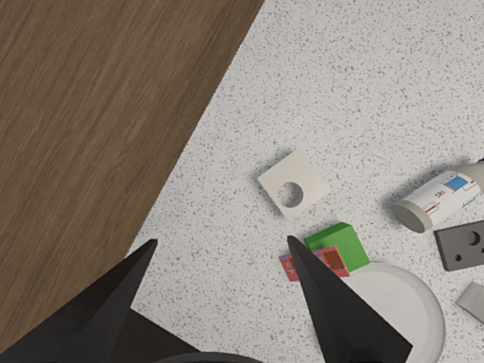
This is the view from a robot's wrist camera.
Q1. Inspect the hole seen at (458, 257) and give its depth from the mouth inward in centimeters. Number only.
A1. 0.8

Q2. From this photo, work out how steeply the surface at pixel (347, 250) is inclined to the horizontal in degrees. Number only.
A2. 0

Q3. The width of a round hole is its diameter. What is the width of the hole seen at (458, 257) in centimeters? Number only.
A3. 1.3

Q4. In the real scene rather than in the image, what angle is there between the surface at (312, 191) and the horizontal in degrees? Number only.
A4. 0

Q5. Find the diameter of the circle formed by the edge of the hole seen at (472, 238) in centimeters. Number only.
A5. 2.7

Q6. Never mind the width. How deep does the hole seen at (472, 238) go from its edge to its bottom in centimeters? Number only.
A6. 0.9

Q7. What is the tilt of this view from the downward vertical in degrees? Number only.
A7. 4

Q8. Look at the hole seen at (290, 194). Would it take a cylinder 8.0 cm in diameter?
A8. no

